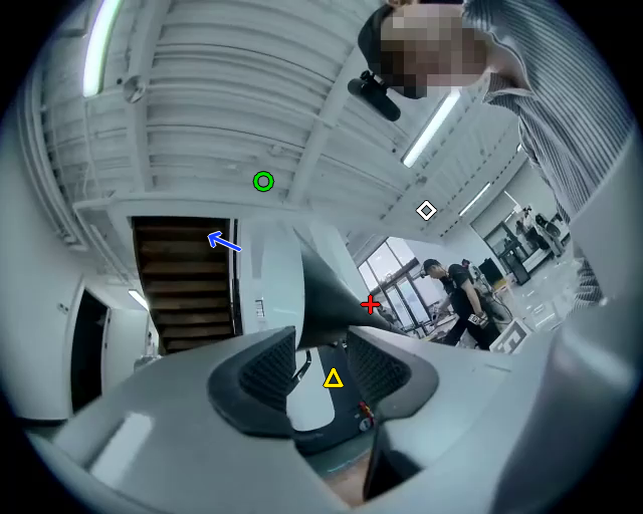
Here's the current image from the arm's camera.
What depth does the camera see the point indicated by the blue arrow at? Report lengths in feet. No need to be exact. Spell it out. Five feet.
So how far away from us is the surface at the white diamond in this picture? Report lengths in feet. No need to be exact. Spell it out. Ten feet.
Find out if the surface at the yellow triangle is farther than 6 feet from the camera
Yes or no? No.
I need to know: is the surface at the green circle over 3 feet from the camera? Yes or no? Yes.
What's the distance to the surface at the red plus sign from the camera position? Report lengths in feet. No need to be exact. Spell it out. Four feet.
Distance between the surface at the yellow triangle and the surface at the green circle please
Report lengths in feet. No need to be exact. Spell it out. Seven feet.
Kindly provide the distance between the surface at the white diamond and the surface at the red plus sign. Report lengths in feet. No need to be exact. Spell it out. Ten feet.
